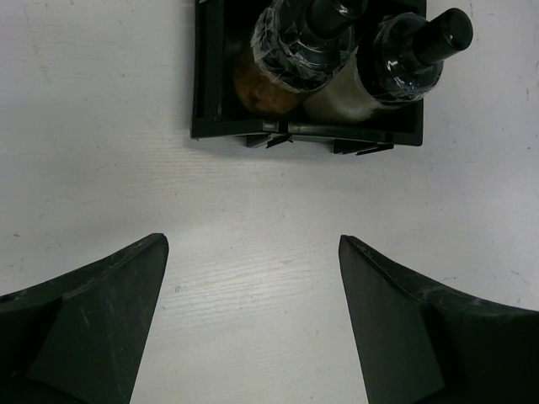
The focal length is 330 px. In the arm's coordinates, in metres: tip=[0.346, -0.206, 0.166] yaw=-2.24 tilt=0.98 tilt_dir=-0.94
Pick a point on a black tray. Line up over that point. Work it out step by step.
Black tray: pixel (225, 21)
Going straight down, the gripper lands at: (196, 231)
Offset right in the image ≈ 0.012 m
Offset up in the image ≈ 0.160 m
Image right, in the arm's axes = (cos(yaw), sin(yaw)) = (cos(-2.24), sin(-2.24)) = (-0.620, -0.784)
Image up, in the arm's axes = (-sin(yaw), cos(yaw)) = (0.784, -0.620)
Move = offset right × image right + offset up × image up = 0.012 × (-0.620, -0.784) + 0.160 × (0.784, -0.620) = (0.118, -0.109) m
Target = tip + move = (0.346, -0.206) + (0.118, -0.109) = (0.464, -0.315) m
Length of the move = √(0.118² + (-0.109)²) = 0.161 m
Lined up before moving (within 0.02 m)? 0.161 ≥ 0.02, so no
